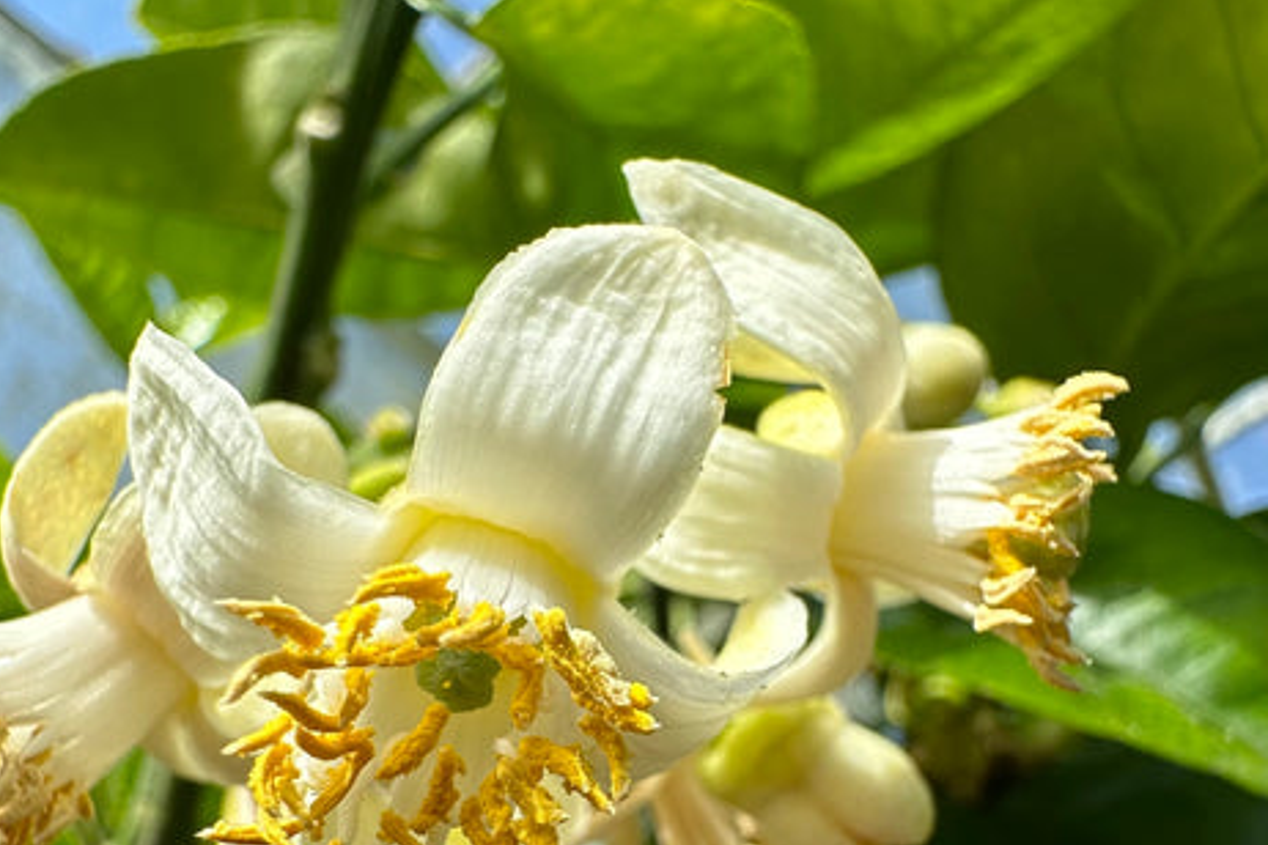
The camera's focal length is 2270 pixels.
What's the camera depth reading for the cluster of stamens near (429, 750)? Approximately 6.3 inches
